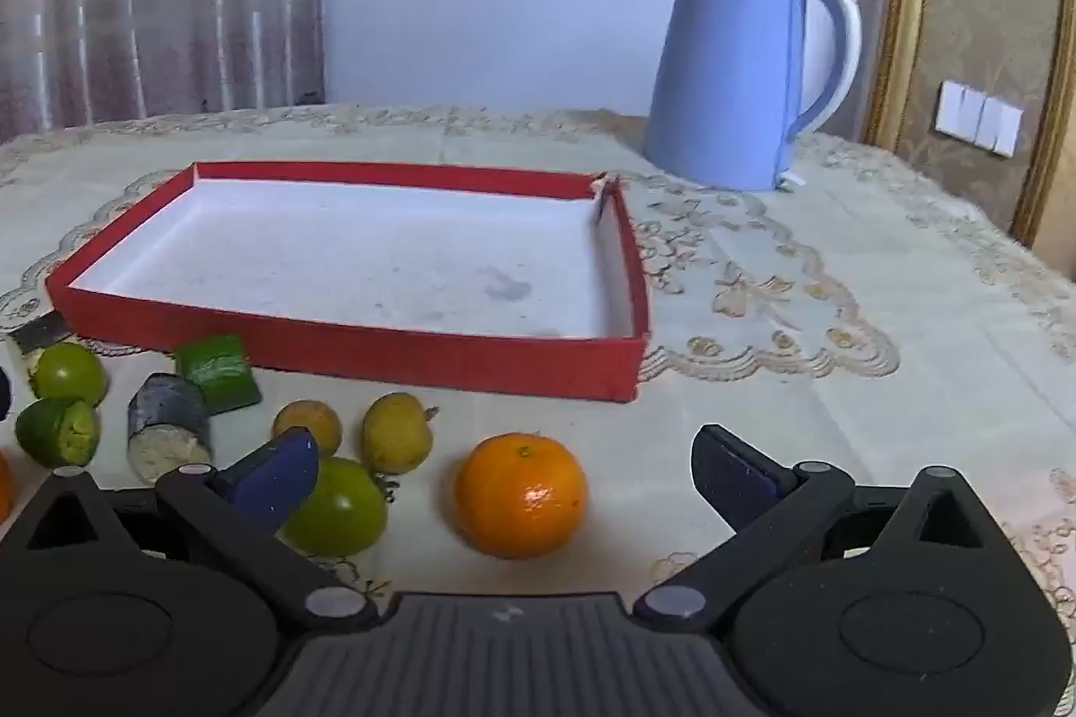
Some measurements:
Which item is bigger in physical size, the orange at [521, 492] or the blue kettle? Answer: the blue kettle
In the image, to move the green tomato at [70, 370] to the orange at [521, 492], is the direction down or up? Answer: down
To get to the blue kettle, which way along the depth axis does the orange at [521, 492] move, closer to the camera or farther from it? Answer: farther
If the green tomato at [70, 370] stays put, which way does the orange at [521, 492] go to reach it, right or left? Answer: left
Horizontal direction for moving the blue kettle to the green tomato at [70, 370]? (left/right) Answer: left
